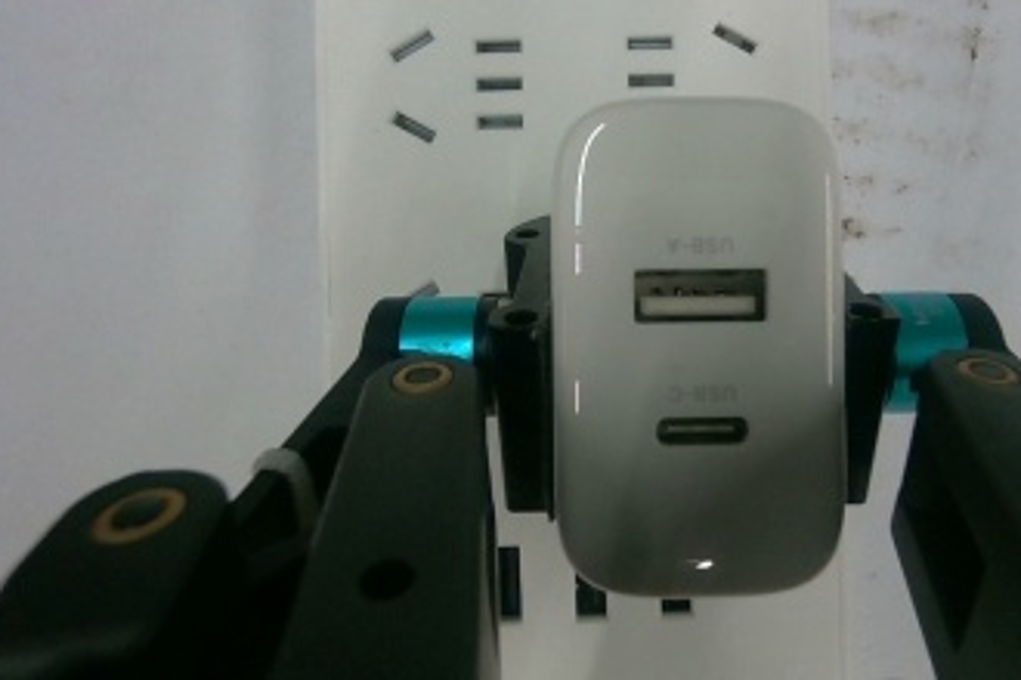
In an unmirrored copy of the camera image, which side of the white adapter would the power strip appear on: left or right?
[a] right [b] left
b

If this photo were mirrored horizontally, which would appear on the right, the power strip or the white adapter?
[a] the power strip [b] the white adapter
a

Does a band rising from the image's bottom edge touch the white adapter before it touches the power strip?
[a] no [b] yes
b

